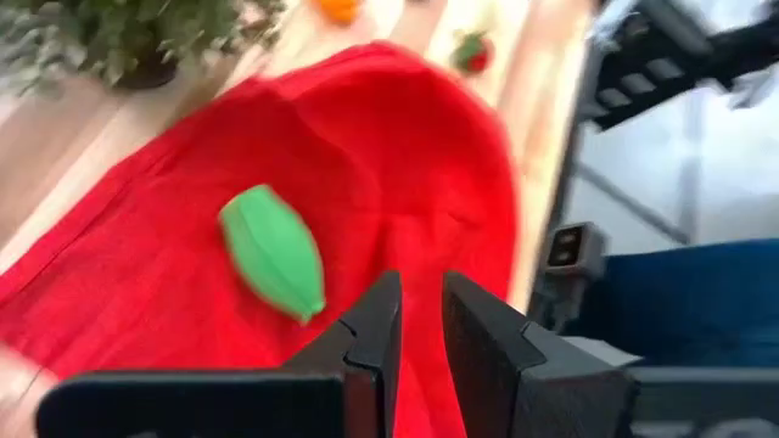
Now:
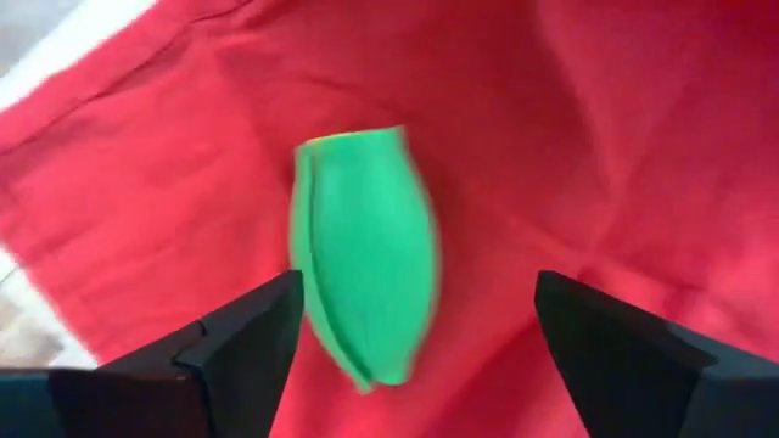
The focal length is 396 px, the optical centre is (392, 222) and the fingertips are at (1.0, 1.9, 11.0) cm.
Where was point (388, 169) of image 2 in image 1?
[270, 203]
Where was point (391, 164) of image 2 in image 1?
[271, 201]
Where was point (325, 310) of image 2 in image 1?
[279, 277]
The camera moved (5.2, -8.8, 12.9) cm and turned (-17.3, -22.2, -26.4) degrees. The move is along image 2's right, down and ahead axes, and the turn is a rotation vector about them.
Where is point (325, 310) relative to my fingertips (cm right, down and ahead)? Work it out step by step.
Same point in image 1: (279, 277)
Lens distortion: small
Without the rotation = (279, 277) rotated by (17.3, 22.2, 26.4) degrees = (446, 139)
Disparity in y = 139 − 310 = -171 px
Pixels from centre = 139 − 222 = -83 px
Depth = (focal length × move down − pixels from centre × move ahead) ÷ disparity = (396 × (-8.8) − (-83) × 12.9) ÷ (-171) = (-3484.8 − (-1070.7)) ÷ (-171) = -2414.1 ÷ (-171) = 14.1 cm
Right of the camera = (x − centre x) × depth ÷ focal length = (325 − 392) × 14.1 ÷ 396 = -2.4 cm
Down from the camera = (y − centre y) × depth ÷ focal length = (310 − 222) × 14.1 ÷ 396 = 3.1 cm
Offset = (right, down, depth) − fingertips = (-2.4, 3.1, 14.1) − (1.0, 1.9, 11.0) = (-3.4, 1.2, 3.1) cm
Is that point where the fingertips would close? no
